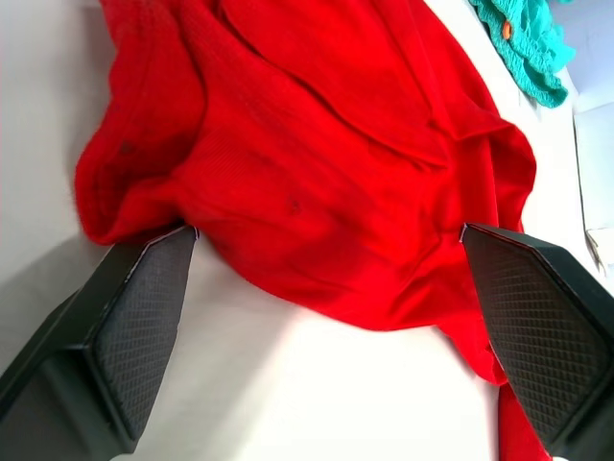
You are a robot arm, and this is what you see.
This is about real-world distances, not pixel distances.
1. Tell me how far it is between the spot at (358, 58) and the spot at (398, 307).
10.3cm
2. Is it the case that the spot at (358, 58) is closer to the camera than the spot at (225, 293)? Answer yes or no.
No
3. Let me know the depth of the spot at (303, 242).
11.5cm
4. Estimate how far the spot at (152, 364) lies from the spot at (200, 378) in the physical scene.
2.6cm
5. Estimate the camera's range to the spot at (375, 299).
14.1cm
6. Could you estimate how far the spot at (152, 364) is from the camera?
7.1cm
